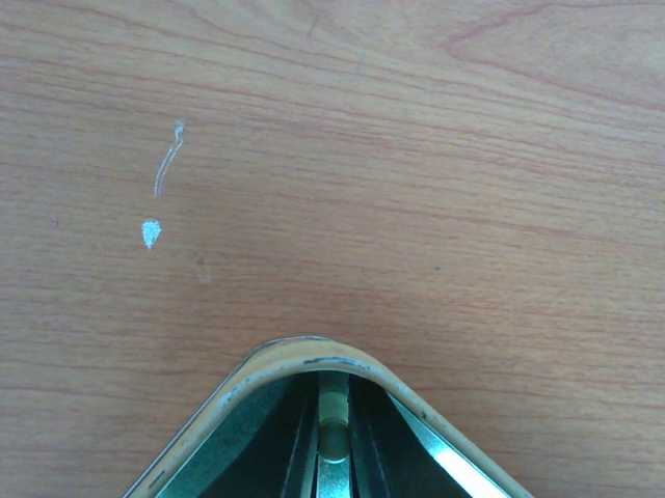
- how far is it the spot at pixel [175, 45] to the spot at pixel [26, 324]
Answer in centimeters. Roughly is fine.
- 9 cm
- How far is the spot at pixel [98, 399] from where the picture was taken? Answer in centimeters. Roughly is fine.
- 11 cm
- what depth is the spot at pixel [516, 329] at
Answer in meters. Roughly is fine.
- 0.13 m
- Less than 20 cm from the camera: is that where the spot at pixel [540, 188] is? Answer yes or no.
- yes
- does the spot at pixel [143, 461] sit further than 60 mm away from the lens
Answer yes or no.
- yes
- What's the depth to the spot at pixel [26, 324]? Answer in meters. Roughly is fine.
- 0.11 m
